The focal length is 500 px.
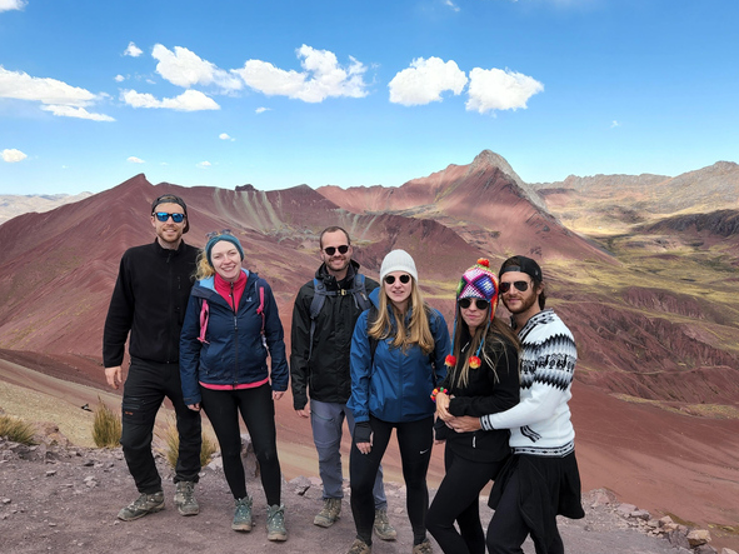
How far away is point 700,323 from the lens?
48887 mm

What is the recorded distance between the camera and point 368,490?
3.28 m

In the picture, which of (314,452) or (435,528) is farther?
(314,452)

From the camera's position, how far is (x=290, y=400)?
14.9 meters

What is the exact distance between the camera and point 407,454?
10.3 feet

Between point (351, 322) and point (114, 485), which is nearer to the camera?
point (351, 322)

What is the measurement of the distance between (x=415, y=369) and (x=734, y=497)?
16.8 m

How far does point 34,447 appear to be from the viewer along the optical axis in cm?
499

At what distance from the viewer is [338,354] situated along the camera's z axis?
3585 mm

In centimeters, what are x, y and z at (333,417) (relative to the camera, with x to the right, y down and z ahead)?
(-27, 104, 372)

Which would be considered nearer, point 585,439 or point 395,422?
point 395,422

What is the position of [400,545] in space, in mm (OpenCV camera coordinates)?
(236, 2025, 3786)

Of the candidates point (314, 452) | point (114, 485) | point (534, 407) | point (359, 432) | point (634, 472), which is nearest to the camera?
point (534, 407)

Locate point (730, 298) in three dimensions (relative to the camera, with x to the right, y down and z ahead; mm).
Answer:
(49665, 2951, 68644)

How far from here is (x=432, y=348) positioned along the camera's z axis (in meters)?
2.98

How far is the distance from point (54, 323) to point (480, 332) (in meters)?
26.5

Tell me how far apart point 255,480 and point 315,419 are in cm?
193

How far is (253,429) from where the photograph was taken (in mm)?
3529

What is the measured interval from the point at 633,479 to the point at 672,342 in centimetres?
3495

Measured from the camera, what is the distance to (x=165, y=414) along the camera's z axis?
30.2ft

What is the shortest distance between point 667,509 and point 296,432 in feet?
32.2

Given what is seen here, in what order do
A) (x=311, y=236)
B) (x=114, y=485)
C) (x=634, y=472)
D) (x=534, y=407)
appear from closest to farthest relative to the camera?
(x=534, y=407) < (x=114, y=485) < (x=634, y=472) < (x=311, y=236)

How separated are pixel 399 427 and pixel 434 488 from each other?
6.79 m
